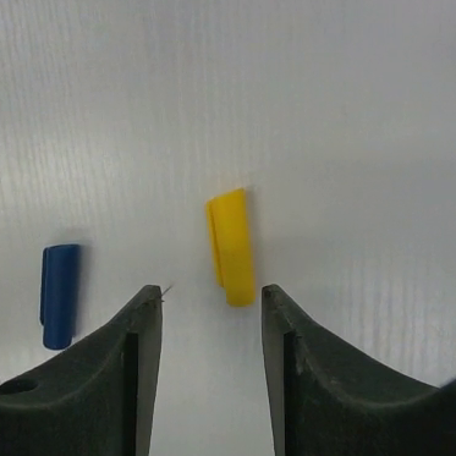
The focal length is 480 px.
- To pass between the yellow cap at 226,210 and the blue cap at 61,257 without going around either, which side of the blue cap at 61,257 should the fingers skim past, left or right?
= right
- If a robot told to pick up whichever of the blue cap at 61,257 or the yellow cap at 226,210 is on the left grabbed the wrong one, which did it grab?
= the yellow cap
